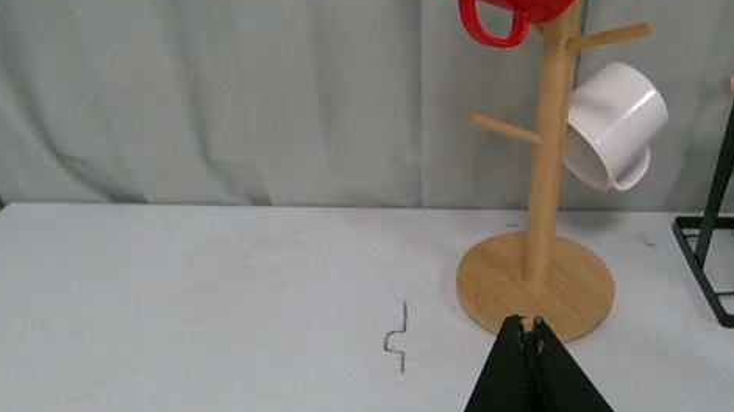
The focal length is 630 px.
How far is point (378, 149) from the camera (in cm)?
54.6
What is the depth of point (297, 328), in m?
0.471
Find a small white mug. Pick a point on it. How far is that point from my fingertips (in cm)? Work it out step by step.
Where the fingertips would meet: pixel (510, 321), depth ≈ 10.2 cm
Small white mug: pixel (617, 114), depth ≈ 42.7 cm
Ahead = object depth - fingertip depth = 42.7 - 10.2 = 32.5 cm
Right of the fingertips ≈ 10.2 cm
Down from the fingertips ≈ -7.3 cm
Straight-line distance = √(ahead² + right² + down²) = √(32.5² + 10.2² + (-7.3)²) = 34.8 cm
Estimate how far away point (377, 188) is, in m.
0.579
